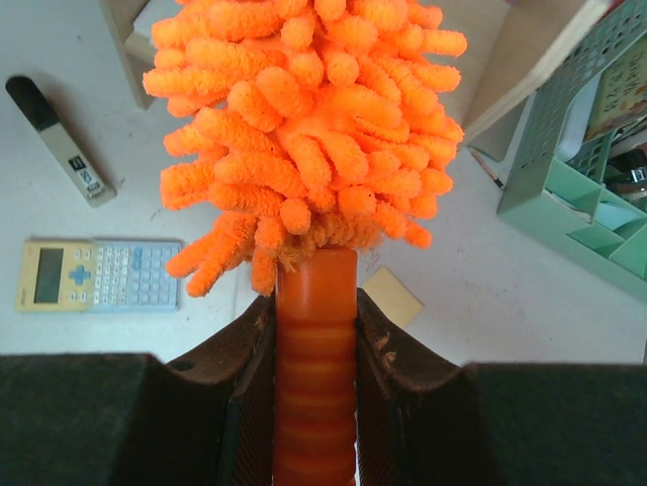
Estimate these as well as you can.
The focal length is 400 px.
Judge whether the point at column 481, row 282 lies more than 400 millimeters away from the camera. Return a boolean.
true

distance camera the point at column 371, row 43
10 centimeters

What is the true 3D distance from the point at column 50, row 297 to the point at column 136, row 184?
16 centimeters

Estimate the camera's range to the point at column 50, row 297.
42 centimeters

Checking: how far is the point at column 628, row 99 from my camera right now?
53 centimeters

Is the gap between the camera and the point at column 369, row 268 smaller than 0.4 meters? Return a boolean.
false

